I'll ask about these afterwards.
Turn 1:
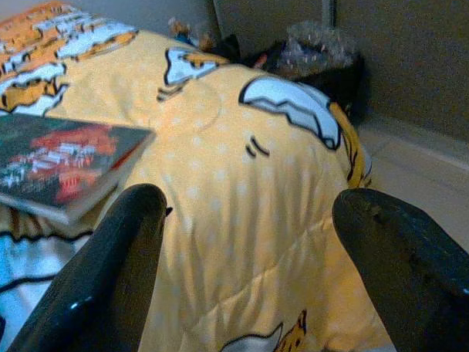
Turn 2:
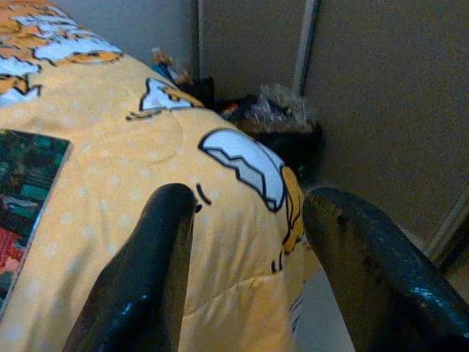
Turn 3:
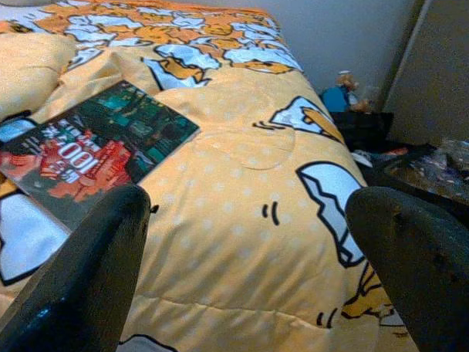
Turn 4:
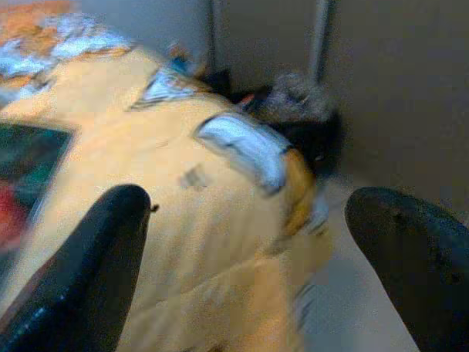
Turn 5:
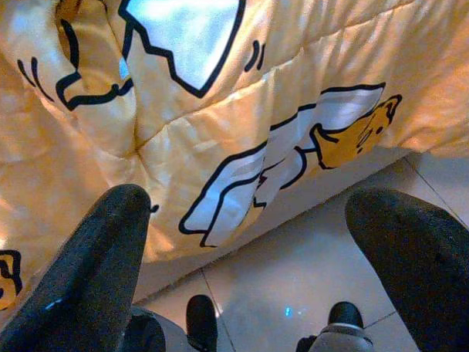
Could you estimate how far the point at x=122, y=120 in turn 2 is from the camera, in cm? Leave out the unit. 39.3
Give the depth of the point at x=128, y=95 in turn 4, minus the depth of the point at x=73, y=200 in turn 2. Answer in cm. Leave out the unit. 16.5
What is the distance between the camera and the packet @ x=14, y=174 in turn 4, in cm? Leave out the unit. 30.6
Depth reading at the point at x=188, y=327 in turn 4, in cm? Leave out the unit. 33.8
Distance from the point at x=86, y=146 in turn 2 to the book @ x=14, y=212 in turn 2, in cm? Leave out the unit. 10.0
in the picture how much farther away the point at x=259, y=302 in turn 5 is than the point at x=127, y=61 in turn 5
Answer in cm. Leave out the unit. 45.9
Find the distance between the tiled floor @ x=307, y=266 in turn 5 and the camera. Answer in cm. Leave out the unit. 68.9
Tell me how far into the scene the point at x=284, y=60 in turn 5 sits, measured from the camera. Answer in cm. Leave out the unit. 25.4
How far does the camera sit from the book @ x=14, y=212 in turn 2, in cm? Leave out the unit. 27.1
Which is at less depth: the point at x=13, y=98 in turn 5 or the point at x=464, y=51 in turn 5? point at x=13, y=98 in turn 5
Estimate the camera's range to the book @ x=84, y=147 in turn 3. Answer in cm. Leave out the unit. 36.1
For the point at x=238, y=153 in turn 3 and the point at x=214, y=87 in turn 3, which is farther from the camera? point at x=214, y=87 in turn 3
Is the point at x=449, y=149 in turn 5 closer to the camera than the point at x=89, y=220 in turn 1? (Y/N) N
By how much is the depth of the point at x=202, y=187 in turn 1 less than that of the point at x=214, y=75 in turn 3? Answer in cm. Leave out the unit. 29.7
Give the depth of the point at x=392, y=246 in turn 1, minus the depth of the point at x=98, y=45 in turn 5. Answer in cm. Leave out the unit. -13.2
